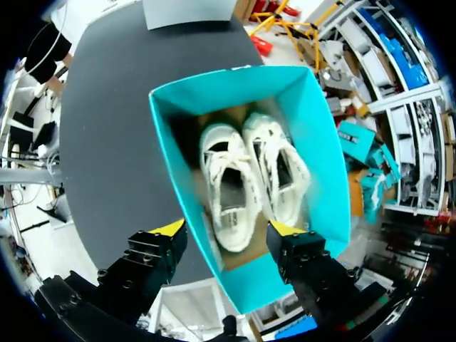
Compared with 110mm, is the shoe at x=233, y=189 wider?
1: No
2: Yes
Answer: 1
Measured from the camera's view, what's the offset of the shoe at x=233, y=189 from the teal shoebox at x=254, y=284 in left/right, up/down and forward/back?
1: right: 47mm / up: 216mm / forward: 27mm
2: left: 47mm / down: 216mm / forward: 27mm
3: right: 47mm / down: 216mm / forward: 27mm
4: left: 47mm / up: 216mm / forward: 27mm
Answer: 4
